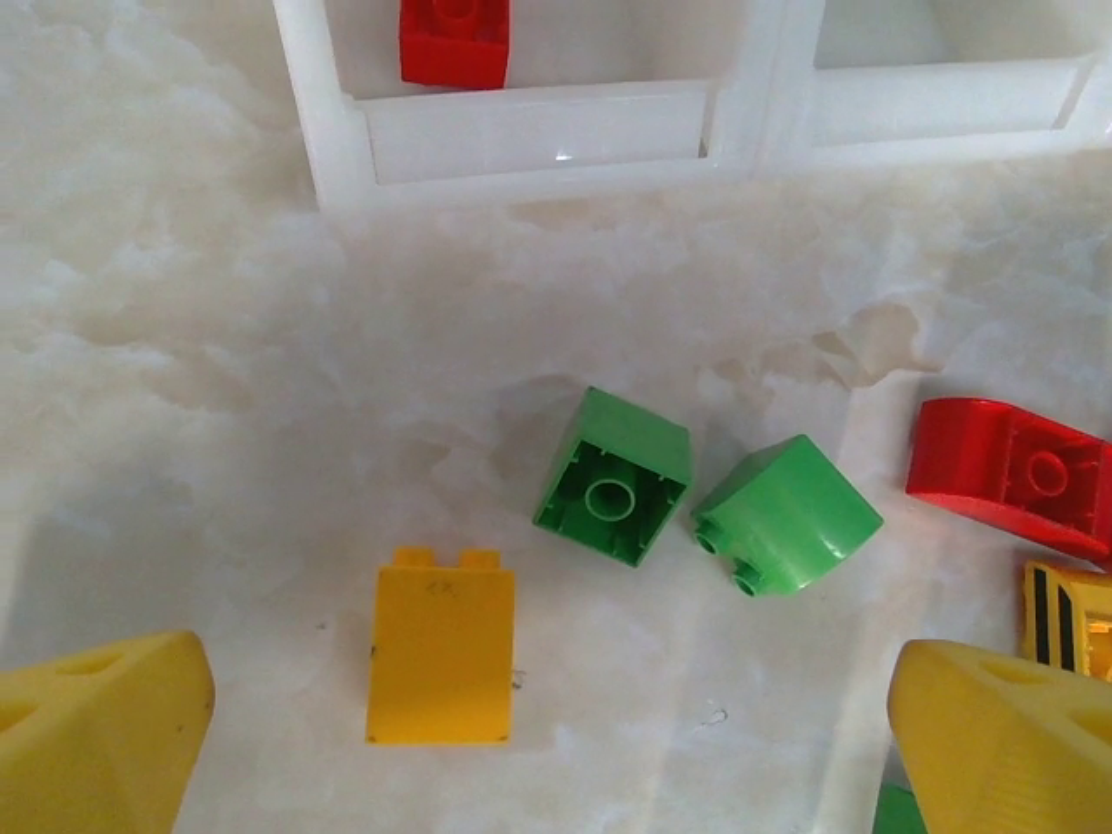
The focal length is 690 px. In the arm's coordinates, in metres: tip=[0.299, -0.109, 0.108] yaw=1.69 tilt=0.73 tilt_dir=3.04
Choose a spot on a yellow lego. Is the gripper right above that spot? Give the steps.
Yellow lego: at (438, 648)
Where the gripper would land: (495, 644)
Error right in the image: about -0.013 m
Error up in the image: about 0.000 m
Image right, in the arm's axes = (cos(yaw), sin(yaw)) = (cos(1.69), sin(1.69)) = (-0.119, 0.993)
Image up, in the arm's axes = (-sin(yaw), cos(yaw)) = (-0.993, -0.119)
Move = error right * image right + error up * image up = -0.013 * (-0.119, 0.993) + 0.000 * (-0.993, -0.119) = (0.002, -0.013) m
New position = tip + move = (0.299, -0.109) + (0.002, -0.013) = (0.301, -0.122) m
Distance to move = sqrt(0.002^2 + (-0.013)^2) = 0.013 m
Lined up (within 0.02 m)? 0.013 < 0.02, so yes
